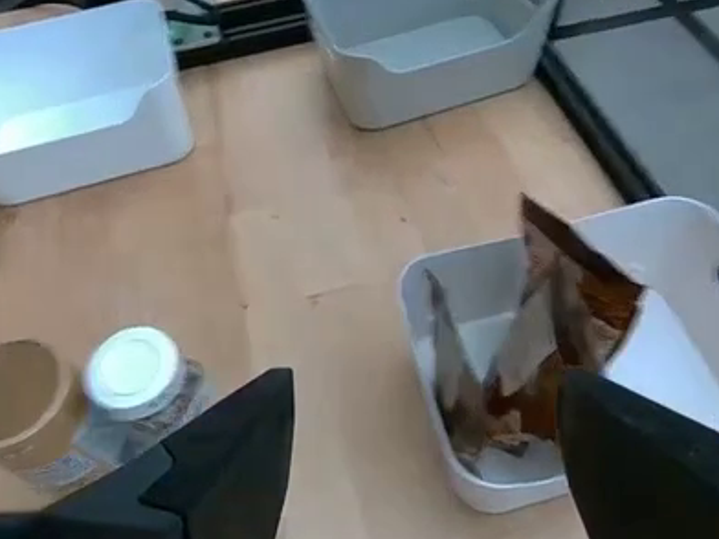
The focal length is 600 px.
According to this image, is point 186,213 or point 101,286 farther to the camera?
point 186,213

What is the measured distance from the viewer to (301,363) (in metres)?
0.399

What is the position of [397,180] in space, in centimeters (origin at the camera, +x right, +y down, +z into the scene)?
(3.1, -7.3, 49.3)

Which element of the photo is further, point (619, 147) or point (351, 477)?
point (619, 147)

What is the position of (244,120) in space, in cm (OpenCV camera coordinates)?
(-10.6, -13.8, 55.6)

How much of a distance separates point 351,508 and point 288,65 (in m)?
0.436

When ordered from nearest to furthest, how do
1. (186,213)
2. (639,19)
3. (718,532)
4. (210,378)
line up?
(718,532)
(210,378)
(186,213)
(639,19)

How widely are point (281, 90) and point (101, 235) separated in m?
0.218

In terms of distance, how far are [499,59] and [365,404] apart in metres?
0.317

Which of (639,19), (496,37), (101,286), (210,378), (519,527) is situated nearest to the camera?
(519,527)

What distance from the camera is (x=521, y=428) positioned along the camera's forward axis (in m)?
0.301

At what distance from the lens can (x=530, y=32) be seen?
0.501 meters

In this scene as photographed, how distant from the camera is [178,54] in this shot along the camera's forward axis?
59.4cm

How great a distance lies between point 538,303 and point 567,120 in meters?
0.283

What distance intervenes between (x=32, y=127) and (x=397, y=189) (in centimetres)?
36.0

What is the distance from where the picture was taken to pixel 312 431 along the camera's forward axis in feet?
1.215

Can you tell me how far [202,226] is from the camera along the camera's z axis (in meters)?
0.482

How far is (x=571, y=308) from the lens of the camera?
26.7cm

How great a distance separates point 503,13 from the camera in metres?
0.575

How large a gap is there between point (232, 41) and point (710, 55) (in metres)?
1.818

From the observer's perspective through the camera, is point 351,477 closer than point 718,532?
No

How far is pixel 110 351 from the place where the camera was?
0.292 m

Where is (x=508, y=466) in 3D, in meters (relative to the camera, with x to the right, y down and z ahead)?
(0.087, 0.115, 0.340)
